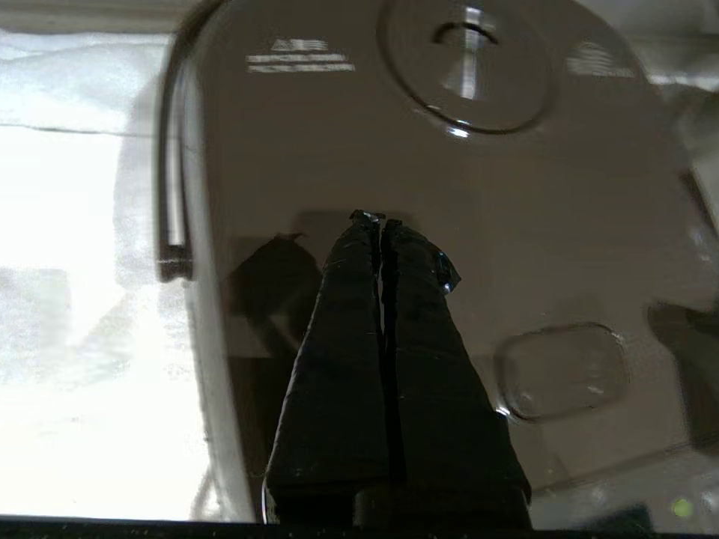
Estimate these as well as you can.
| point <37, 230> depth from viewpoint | 36 centimeters. |
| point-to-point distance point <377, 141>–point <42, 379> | 28 centimeters. |
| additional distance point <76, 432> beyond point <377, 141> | 10 centimeters. |
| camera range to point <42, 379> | 32 centimeters. |
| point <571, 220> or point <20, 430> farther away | Point <20, 430>. |
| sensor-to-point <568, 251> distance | 22 centimeters. |
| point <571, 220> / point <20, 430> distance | 36 centimeters. |
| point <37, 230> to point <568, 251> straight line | 36 centimeters. |
